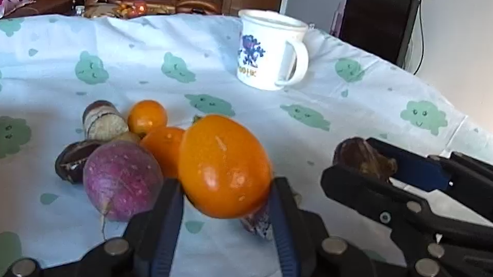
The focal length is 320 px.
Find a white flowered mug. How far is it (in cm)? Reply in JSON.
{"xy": [273, 58], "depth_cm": 40.9}
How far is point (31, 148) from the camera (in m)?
0.233
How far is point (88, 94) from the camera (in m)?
0.333
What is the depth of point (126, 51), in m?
0.421
